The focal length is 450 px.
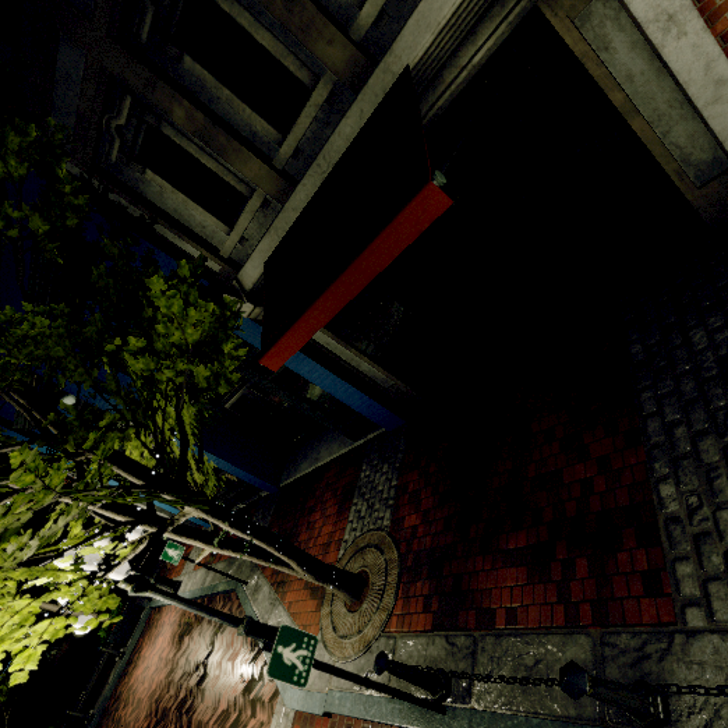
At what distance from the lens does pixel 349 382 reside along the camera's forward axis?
24.8ft

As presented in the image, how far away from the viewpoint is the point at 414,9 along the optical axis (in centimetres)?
400

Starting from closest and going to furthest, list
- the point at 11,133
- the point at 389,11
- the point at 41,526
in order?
the point at 11,133, the point at 389,11, the point at 41,526

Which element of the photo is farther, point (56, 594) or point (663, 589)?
point (56, 594)

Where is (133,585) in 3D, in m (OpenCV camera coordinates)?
(-3.26, 3.13, 6.09)

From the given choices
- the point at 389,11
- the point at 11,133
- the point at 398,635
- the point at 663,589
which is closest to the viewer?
the point at 663,589

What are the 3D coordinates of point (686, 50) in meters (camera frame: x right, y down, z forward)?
(2.52, -2.43, 3.67)

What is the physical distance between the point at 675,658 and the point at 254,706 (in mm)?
6702

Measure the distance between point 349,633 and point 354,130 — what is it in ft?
20.3

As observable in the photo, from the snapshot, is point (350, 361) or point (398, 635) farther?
point (350, 361)

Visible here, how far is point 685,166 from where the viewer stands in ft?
14.8

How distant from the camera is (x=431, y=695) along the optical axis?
13.8ft

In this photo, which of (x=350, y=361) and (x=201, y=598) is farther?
(x=201, y=598)

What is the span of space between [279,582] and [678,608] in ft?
23.4

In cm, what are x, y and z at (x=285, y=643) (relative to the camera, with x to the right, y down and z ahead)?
(-65, 230, 352)

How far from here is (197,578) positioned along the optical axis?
12.8 metres

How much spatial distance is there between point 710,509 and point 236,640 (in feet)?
29.2

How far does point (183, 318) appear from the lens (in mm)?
3975

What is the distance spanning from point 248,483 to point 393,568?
23.1ft

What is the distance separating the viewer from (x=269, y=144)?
5.42 meters

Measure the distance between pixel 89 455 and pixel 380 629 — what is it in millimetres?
4017

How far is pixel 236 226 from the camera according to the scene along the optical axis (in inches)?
247

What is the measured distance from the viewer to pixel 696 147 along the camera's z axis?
4383 mm
